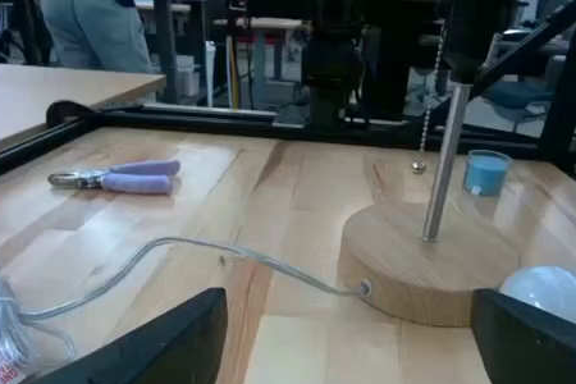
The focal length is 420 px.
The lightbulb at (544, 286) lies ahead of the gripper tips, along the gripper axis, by 136 millimeters.
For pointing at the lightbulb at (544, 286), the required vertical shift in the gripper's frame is down.
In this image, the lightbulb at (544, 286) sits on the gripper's right.
